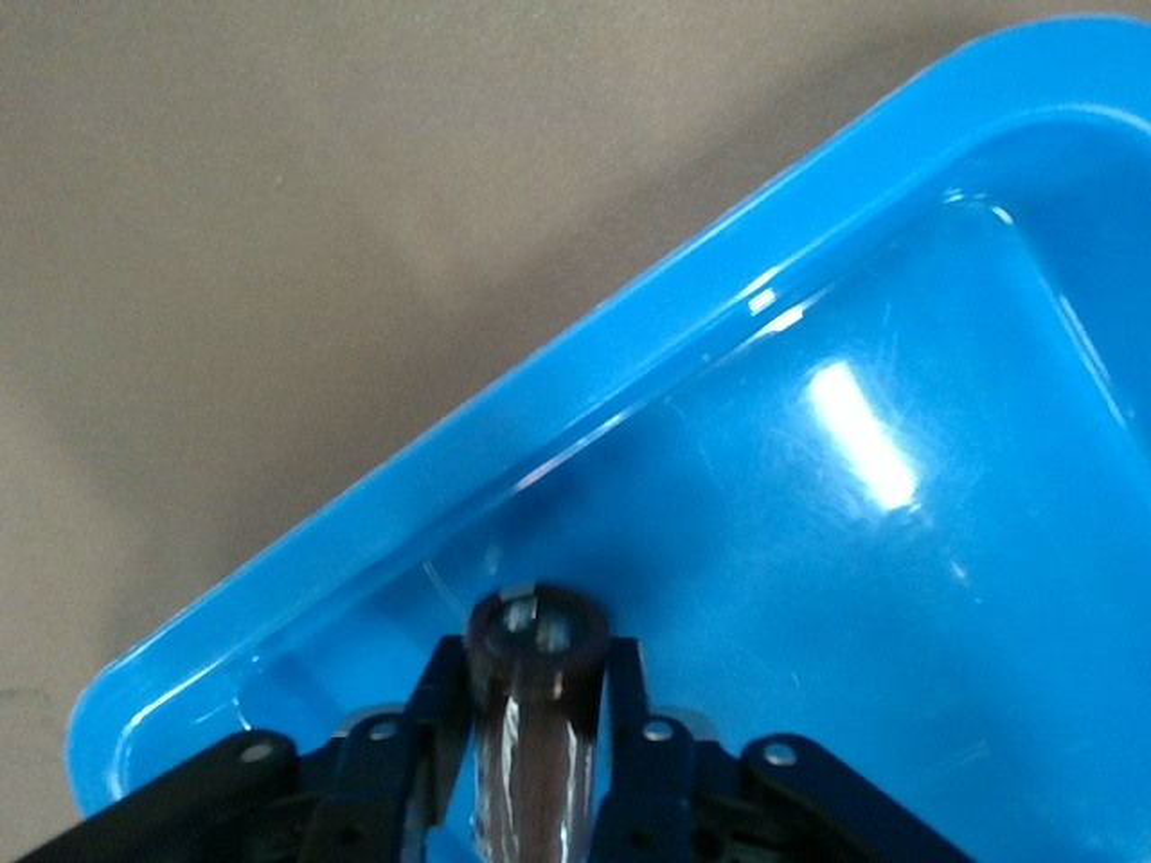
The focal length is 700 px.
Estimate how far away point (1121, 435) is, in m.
0.143
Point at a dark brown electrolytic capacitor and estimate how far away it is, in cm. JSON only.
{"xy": [536, 639], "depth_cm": 13.9}
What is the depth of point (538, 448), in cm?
12.3
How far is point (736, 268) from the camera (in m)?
0.112
